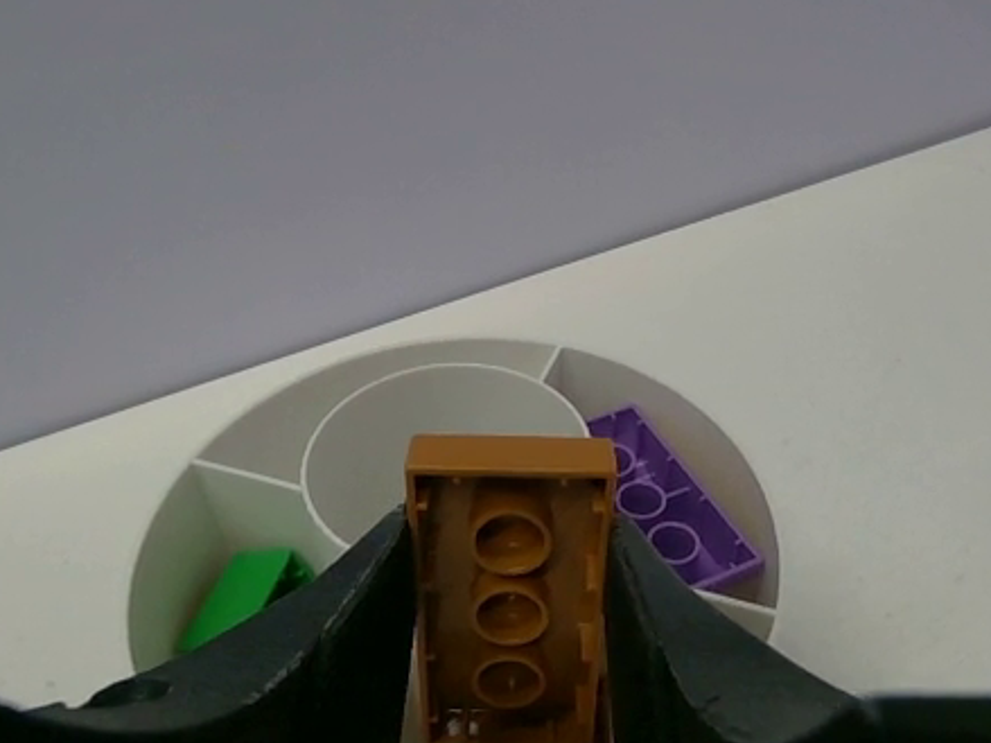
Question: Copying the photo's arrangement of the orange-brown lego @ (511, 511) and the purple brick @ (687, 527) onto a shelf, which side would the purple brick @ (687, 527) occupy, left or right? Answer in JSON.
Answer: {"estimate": "right"}

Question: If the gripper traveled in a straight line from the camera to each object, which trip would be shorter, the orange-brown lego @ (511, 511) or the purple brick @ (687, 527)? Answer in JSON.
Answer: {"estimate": "the orange-brown lego"}

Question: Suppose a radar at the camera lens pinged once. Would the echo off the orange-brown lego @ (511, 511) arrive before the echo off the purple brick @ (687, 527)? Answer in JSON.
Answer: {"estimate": "yes"}

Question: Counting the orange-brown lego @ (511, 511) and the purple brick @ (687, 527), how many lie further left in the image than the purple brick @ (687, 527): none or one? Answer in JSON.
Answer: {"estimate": "one"}

